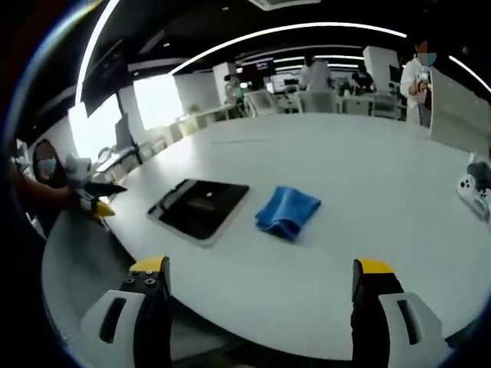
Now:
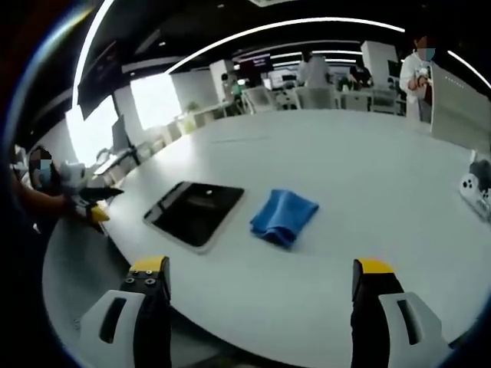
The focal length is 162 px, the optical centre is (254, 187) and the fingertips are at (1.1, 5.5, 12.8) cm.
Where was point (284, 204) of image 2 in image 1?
[288, 200]
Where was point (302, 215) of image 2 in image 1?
[306, 209]
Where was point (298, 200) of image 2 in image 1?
[301, 196]
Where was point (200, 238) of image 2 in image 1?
[205, 231]
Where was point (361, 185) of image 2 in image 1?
[361, 185]
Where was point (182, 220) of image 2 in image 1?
[186, 215]
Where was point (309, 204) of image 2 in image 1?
[312, 199]
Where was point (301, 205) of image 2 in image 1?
[304, 201]
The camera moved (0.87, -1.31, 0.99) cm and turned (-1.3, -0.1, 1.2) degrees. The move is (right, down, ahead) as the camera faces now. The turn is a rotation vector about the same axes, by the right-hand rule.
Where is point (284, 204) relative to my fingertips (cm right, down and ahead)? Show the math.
Match in image 1: (288, 200)
Lens distortion: small
With the camera's turn undone = (288, 200) rotated by (1.3, 0.1, -1.2) degrees = (288, 196)
Disparity in y = 196 - 204 = -8 px, too small to triangulate
Estimated depth ~ 24.6 cm
Right of the camera = (x - centre x) * depth / focal length = (284 - 254) * 24.6 / 162 = 4.6 cm
Down from the camera = (y - centre y) * depth / focal length = (204 - 187) * 24.6 / 162 = 2.6 cm
Offset = (right, down, depth) - fingertips = (4.6, 2.6, 24.6) - (1.1, 5.5, 12.8) = (3.5, -2.9, 11.8) cm
Between the fingers? no
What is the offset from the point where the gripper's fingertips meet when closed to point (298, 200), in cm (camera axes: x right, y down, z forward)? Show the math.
Match in image 1: (301, 196)
Lens distortion: small
With the camera's turn undone = (301, 196) rotated by (1.3, 0.1, -1.2) degrees = (301, 191)
Disparity in y = 191 - 200 = -9 px, too small to triangulate
Estimated depth ~ 25.9 cm
Right of the camera = (x - centre x) * depth / focal length = (298 - 254) * 25.9 / 162 = 7.0 cm
Down from the camera = (y - centre y) * depth / focal length = (200 - 187) * 25.9 / 162 = 2.1 cm
Offset = (right, down, depth) - fingertips = (7.0, 2.1, 25.9) - (1.1, 5.5, 12.8) = (5.9, -3.4, 13.1) cm
Between the fingers? no
